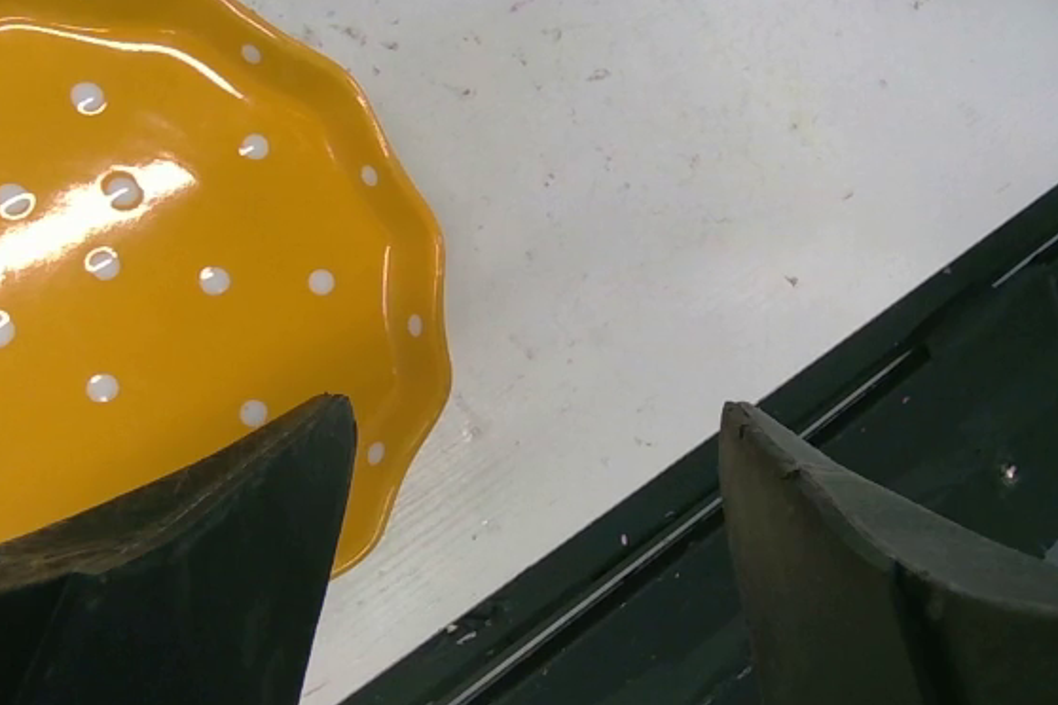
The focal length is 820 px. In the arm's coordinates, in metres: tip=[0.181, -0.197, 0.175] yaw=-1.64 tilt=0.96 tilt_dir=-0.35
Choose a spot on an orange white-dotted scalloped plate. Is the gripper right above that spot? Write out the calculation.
Orange white-dotted scalloped plate: at (101, 230)
Where the gripper would land: (412, 381)
Gap right in the image ≈ -0.087 m
Gap up in the image ≈ 0.042 m
Image right, in the arm's axes = (cos(yaw), sin(yaw)) = (cos(-1.64), sin(-1.64)) = (-0.069, -0.998)
Image up, in the arm's axes = (-sin(yaw), cos(yaw)) = (0.998, -0.069)
Move = gap right · image right + gap up · image up = -0.087 · (-0.069, -0.998) + 0.042 · (0.998, -0.069) = (0.048, 0.084) m
Goal = tip + move = (0.181, -0.197) + (0.048, 0.084) = (0.229, -0.113) m
Distance to move = √(0.048² + 0.084²) = 0.097 m
Lined up (within 0.02 m)? 0.097 ≥ 0.02, so no
